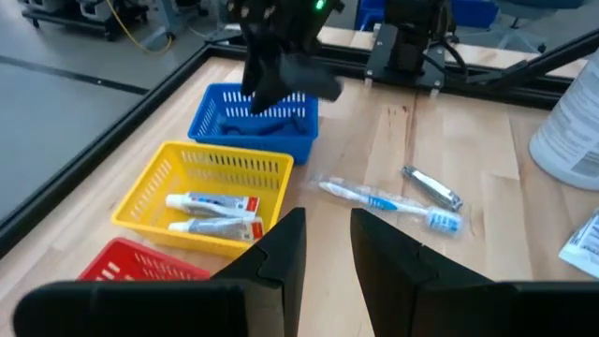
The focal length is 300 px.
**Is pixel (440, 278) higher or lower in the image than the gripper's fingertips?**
lower

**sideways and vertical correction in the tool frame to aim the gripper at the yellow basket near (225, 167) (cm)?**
10.1 to the left and 6.1 down

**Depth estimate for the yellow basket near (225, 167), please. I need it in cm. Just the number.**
35.4

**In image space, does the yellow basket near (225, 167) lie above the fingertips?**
yes

